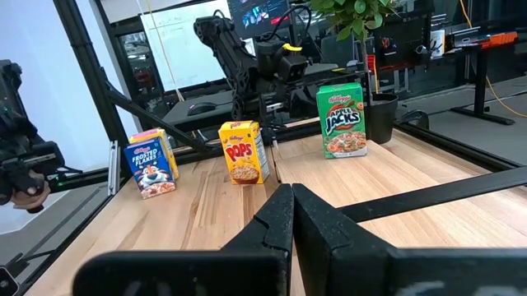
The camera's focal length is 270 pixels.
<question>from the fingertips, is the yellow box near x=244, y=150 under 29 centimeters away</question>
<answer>no</answer>
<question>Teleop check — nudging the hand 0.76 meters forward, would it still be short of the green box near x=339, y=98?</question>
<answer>no</answer>
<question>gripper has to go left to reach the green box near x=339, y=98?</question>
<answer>no</answer>
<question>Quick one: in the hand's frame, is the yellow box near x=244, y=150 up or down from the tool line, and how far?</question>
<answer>down 13.8 centimeters</answer>
